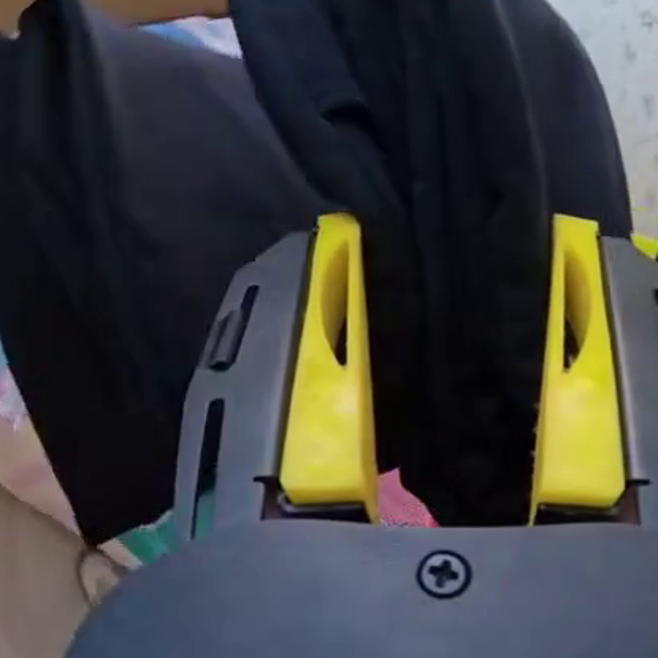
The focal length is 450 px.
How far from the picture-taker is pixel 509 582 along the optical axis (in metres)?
0.049

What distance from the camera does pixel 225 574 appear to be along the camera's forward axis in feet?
0.192

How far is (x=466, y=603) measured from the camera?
1.94 inches

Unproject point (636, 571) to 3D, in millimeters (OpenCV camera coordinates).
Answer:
(35, 33, 44)

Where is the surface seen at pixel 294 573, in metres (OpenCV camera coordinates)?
(-0.006, 0.032, 0.057)

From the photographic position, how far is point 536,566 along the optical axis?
0.049 metres

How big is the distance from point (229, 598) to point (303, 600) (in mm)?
10

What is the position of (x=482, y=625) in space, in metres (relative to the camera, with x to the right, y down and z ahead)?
(0.015, 0.037, 0.047)

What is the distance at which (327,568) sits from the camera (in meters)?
0.056

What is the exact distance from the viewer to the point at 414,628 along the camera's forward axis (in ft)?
0.161

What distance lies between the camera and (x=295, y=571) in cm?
5.7

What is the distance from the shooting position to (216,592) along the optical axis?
0.057 meters

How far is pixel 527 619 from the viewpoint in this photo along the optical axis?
0.046 meters
